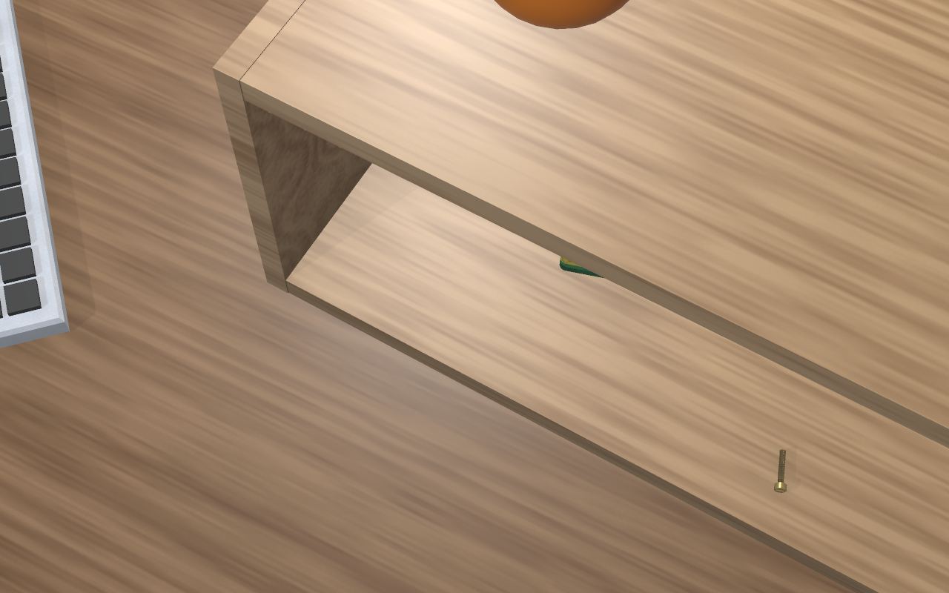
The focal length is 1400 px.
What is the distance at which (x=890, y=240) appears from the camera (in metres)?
0.524

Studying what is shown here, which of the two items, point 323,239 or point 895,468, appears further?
point 323,239

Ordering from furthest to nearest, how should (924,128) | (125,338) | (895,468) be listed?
(125,338) > (895,468) > (924,128)

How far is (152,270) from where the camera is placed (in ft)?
2.358

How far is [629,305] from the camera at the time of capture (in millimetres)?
696

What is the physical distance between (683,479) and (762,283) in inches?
6.48

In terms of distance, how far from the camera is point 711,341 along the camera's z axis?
68.7 centimetres

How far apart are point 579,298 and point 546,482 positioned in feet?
0.314

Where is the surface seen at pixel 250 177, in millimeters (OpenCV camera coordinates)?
(-100, -53, 625)

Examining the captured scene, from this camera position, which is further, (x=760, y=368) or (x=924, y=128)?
(x=760, y=368)

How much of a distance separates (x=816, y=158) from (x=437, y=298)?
224 mm

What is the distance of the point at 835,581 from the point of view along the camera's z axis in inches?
25.27

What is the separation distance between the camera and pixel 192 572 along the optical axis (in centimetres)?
64.3

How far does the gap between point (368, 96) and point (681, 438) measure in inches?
9.05

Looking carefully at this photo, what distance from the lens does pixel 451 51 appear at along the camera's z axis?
56.5 cm

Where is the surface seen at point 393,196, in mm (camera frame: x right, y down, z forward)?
(-42, -52, 726)

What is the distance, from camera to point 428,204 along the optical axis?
28.50 inches

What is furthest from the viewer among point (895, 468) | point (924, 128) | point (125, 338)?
point (125, 338)

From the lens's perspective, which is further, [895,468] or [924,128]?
[895,468]

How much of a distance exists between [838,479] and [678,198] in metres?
0.195

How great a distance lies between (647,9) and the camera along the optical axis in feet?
1.891

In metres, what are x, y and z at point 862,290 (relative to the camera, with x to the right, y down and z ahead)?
(0.143, -0.002, 0.514)

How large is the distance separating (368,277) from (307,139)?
0.291 feet
